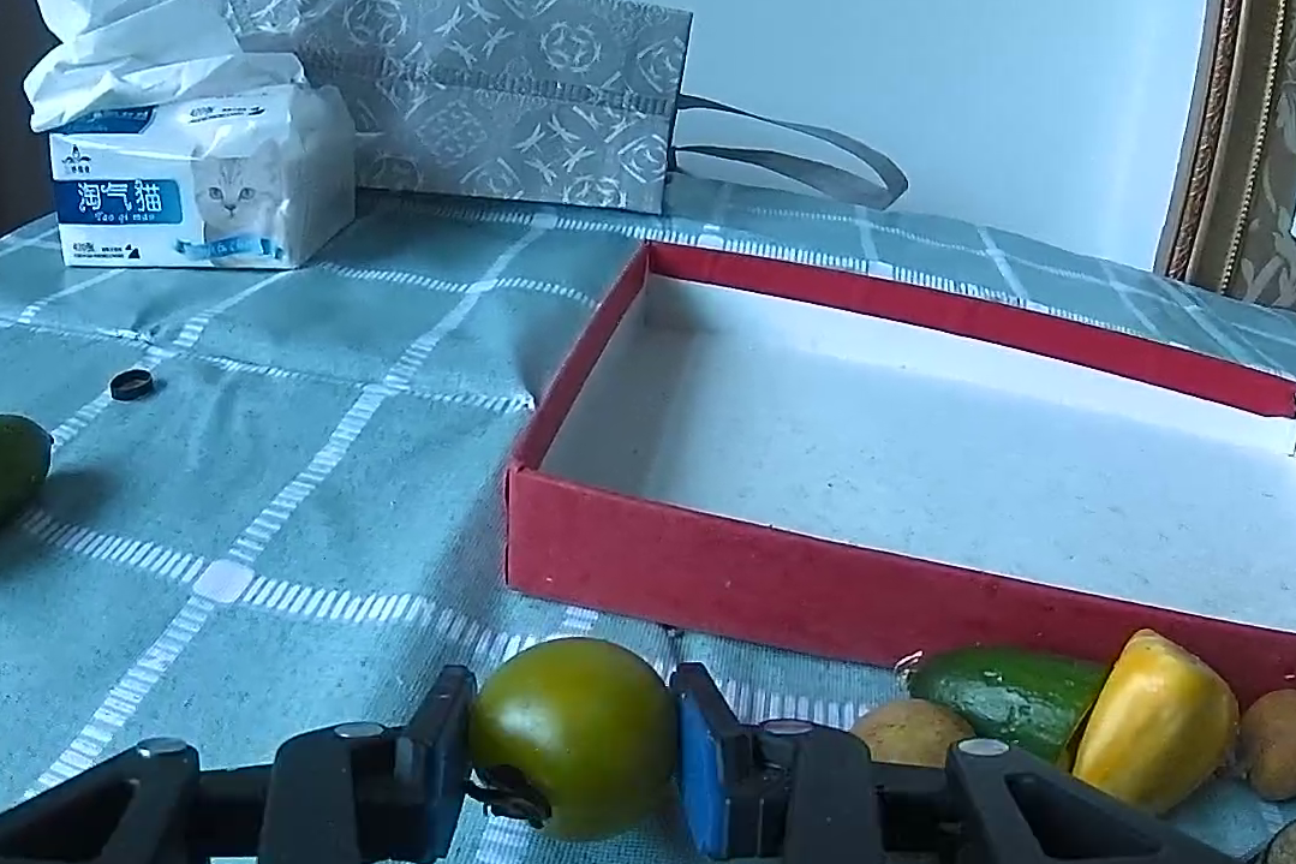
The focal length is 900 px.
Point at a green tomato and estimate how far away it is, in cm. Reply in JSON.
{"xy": [573, 737], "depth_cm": 12.5}
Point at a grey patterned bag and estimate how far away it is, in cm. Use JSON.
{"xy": [487, 88], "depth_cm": 46.1}
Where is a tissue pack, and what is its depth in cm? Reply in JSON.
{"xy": [204, 178], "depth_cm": 35.5}
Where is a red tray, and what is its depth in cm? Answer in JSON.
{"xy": [943, 605], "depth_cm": 18.0}
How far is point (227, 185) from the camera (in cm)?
35.8
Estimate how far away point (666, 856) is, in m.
0.151
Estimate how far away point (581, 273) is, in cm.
40.0
